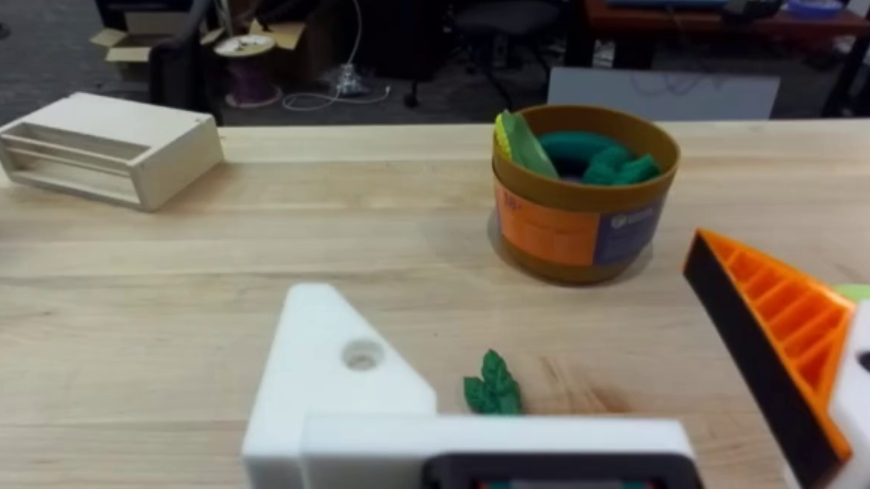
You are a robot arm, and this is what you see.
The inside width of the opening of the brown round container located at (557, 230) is 13.1 centimetres.
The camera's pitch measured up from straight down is 52 degrees.
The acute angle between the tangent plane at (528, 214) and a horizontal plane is 85 degrees.
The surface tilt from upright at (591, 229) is 6 degrees.
